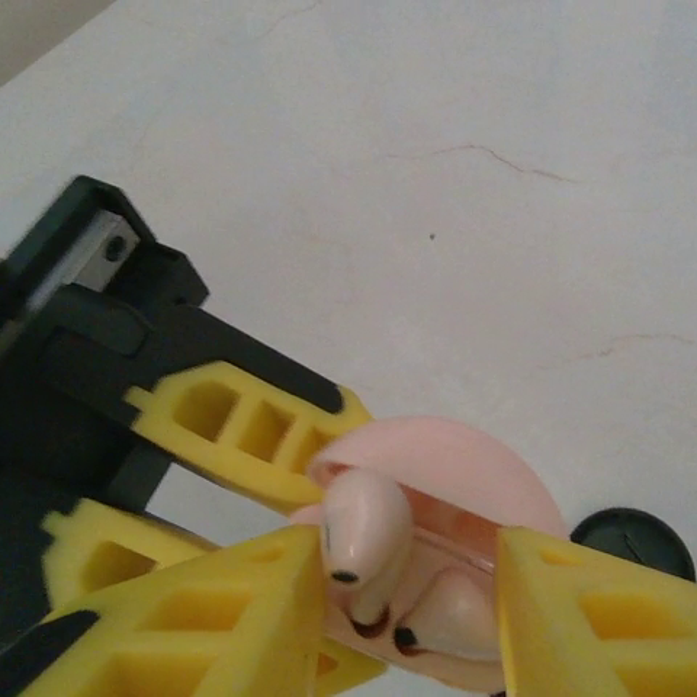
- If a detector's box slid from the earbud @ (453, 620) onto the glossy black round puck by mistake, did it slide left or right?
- right
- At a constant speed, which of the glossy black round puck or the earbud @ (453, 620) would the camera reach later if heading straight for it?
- the glossy black round puck
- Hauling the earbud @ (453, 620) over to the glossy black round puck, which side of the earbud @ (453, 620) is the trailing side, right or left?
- left
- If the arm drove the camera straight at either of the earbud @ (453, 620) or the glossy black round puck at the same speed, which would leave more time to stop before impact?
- the glossy black round puck
